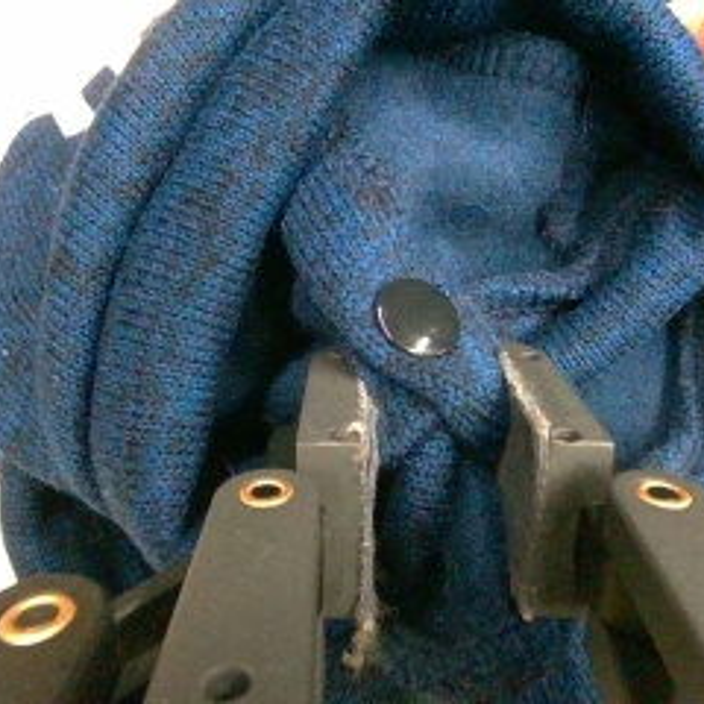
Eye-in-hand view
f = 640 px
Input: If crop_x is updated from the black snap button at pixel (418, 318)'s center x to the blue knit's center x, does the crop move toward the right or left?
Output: left
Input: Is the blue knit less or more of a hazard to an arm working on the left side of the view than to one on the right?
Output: more
